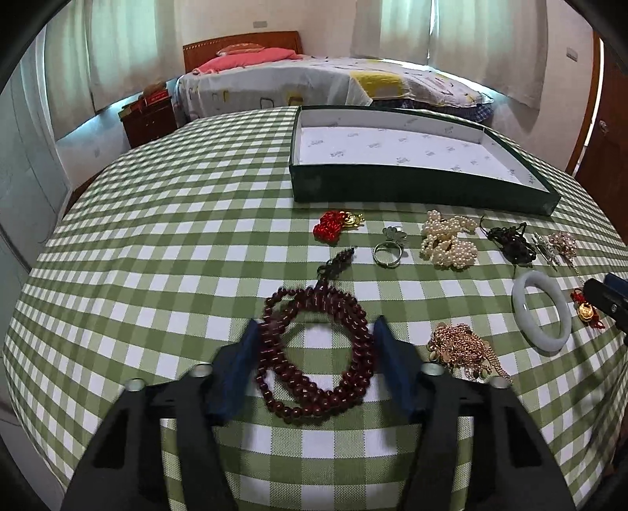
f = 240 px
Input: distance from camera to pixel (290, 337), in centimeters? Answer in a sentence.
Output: From where the picture was taken, pixel (290, 337) is about 12.3 centimeters away.
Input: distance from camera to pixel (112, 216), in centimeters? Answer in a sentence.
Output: From where the picture was taken, pixel (112, 216) is about 20.6 centimeters away.
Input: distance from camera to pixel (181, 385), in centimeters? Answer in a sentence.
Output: From where the picture was taken, pixel (181, 385) is about 6.5 centimeters away.
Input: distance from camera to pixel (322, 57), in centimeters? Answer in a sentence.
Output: From where the picture was taken, pixel (322, 57) is about 184.7 centimeters away.
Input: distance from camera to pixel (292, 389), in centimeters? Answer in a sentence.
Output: From where the picture was taken, pixel (292, 389) is about 10.4 centimeters away.
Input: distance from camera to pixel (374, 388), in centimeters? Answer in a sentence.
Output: From where the picture was taken, pixel (374, 388) is about 10.4 centimeters away.
